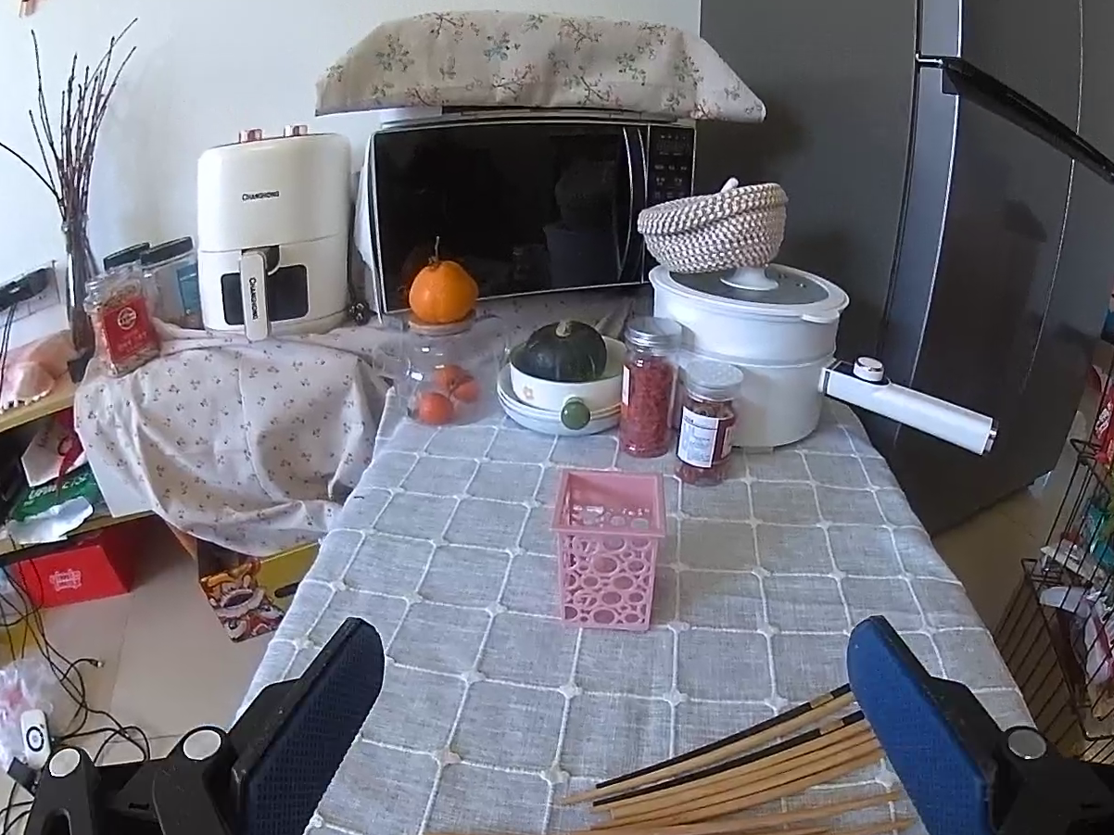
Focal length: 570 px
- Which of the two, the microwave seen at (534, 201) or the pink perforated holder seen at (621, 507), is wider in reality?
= microwave
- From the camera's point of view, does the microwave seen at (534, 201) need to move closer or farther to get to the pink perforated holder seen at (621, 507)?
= closer
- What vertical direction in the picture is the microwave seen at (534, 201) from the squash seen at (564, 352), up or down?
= up
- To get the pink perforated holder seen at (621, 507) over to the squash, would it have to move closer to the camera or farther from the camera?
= farther
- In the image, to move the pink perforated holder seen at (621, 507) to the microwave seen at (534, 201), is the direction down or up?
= up
